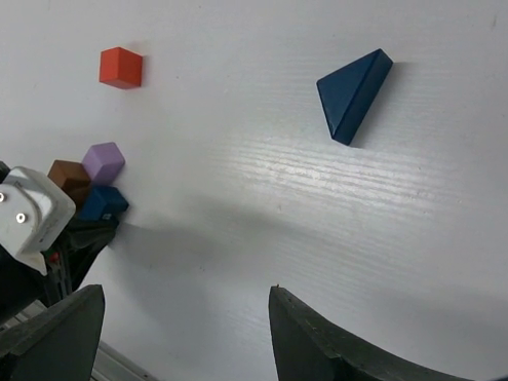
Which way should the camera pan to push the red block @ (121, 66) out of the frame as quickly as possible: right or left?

right

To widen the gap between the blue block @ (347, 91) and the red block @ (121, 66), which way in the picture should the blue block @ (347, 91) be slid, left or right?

right

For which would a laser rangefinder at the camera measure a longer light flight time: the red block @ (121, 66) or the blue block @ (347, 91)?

the red block

